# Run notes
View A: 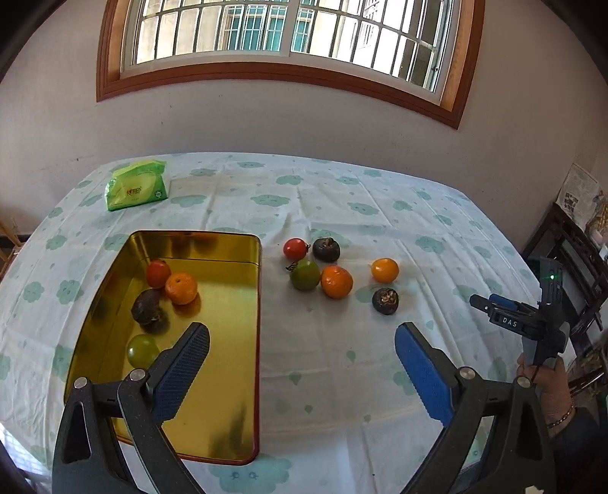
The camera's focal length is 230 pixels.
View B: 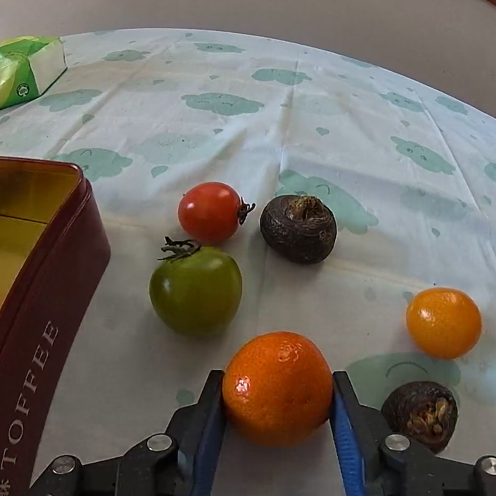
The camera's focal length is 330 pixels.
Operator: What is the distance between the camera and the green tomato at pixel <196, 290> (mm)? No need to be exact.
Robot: 118 mm
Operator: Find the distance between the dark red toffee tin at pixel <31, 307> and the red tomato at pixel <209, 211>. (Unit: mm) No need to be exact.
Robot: 90 mm
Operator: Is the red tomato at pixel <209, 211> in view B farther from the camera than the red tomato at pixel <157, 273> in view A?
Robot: no
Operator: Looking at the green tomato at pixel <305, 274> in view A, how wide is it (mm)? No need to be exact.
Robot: 34 mm
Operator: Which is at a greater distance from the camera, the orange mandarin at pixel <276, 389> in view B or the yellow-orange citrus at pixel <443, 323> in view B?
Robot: the yellow-orange citrus
